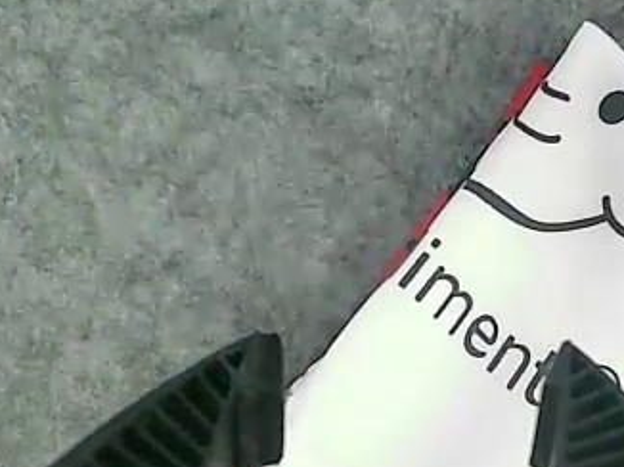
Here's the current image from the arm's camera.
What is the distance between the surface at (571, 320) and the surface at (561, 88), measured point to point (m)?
0.071m

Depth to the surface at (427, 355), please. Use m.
0.248m

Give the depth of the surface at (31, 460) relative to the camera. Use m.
0.274m

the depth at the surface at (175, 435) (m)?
0.108m

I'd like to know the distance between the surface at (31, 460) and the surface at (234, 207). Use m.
0.101m

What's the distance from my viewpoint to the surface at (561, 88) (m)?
0.254m

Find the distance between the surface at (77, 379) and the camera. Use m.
0.272m

